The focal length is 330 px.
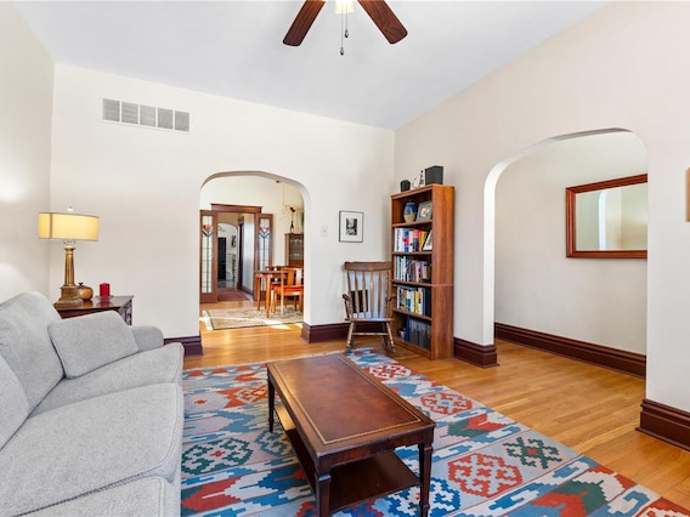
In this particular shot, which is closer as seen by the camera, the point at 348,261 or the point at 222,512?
the point at 222,512

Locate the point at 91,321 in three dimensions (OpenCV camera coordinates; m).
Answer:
(-1.53, 0.38, 2.00)

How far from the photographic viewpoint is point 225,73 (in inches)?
130

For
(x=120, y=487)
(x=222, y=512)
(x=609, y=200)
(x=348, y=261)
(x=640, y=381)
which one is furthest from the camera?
(x=348, y=261)

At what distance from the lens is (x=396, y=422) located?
4.50 ft

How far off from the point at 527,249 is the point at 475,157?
1529 millimetres

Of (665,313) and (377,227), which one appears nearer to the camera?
(665,313)

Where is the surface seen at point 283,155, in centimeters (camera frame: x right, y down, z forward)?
(-75, -125, 408)

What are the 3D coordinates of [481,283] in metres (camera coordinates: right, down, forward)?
(1.38, 0.25, 3.40)

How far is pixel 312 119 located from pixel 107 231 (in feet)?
8.69

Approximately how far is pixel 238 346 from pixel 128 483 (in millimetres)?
3034

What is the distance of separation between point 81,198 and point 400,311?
11.6 feet

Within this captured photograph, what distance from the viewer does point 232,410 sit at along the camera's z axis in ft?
7.61

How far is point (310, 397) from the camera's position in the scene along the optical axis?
1.61 metres

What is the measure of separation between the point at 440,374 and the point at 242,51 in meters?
3.42

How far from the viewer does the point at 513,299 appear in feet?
14.3

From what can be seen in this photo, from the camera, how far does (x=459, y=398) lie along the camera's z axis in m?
2.56

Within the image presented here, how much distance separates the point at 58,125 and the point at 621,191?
5.53m

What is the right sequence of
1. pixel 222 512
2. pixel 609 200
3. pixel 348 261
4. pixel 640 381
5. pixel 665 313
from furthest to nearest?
1. pixel 348 261
2. pixel 609 200
3. pixel 640 381
4. pixel 665 313
5. pixel 222 512

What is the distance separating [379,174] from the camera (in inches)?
186

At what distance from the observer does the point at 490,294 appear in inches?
135

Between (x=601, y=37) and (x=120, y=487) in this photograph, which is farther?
(x=601, y=37)

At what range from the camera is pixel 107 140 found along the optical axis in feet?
10.8
